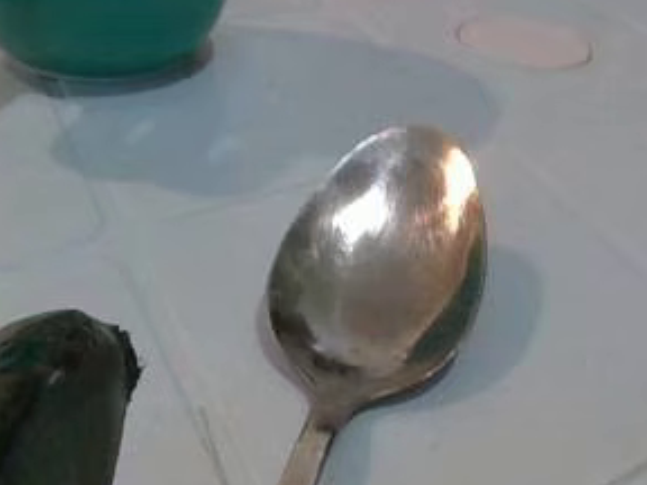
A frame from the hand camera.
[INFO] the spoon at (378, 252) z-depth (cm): 16.5
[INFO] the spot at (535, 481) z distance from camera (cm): 14.9
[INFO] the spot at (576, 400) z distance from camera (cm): 16.6
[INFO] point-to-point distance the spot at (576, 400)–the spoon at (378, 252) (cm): 4.6
